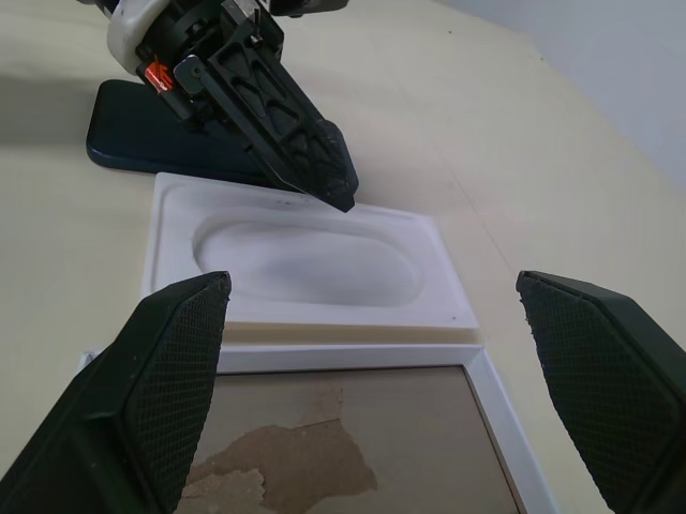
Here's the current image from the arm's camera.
<question>Say the depth of the spot at pixel (637, 329). (in inches)</question>
<answer>2.7</answer>
<question>the spot at pixel (222, 285) or the spot at pixel (277, 274) nearer to camera</question>
<answer>spot at pixel (222, 285)</answer>
<question>How far is the spot at pixel (65, 152) from me, looking through this camera, in inches?</question>
<answer>8.7</answer>
<question>In this photo, does the spot at pixel (362, 236) lie less than 20 inches from the point the shot was taken from? Write 1 for yes and 0 for no.</question>
<answer>1</answer>
<question>The spot at pixel (65, 152) to the spot at pixel (393, 460), how far, in inches?</question>
<answer>8.7</answer>
